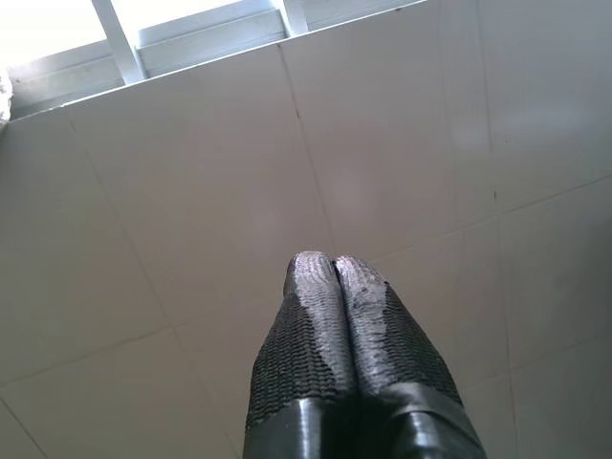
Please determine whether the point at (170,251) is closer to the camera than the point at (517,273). yes
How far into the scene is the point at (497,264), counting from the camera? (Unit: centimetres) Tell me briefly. Depth: 48.6 cm.
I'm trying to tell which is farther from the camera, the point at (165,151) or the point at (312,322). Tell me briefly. That would be the point at (165,151).
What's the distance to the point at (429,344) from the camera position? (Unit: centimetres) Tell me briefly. I'd estimate 6.7 cm.
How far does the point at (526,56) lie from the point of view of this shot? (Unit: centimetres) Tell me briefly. Looks like 40.4 cm.
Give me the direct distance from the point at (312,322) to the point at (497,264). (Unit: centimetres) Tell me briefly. Looks like 48.2 cm.
